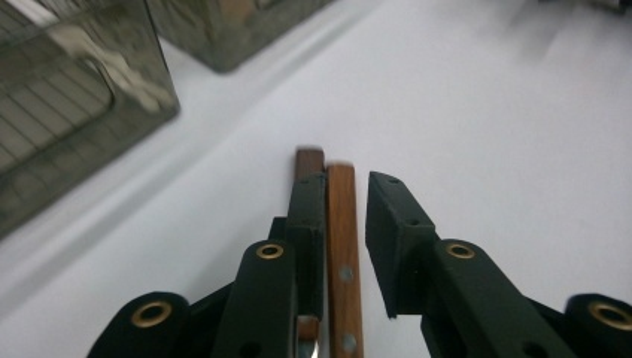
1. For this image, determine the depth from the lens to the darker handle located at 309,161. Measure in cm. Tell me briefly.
17.4 cm, roughly.
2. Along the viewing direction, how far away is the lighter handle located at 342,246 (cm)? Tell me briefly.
15.0 cm, roughly.
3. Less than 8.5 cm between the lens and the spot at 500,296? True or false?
True
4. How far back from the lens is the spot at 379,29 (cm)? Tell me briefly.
Roughly 26.0 cm.
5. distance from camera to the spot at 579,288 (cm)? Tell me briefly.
It's about 16.2 cm away.
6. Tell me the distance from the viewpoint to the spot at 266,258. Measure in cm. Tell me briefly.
The spot at 266,258 sits about 6.5 cm away.
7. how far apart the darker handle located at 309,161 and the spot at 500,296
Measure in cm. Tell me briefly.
I get 12.7 cm.
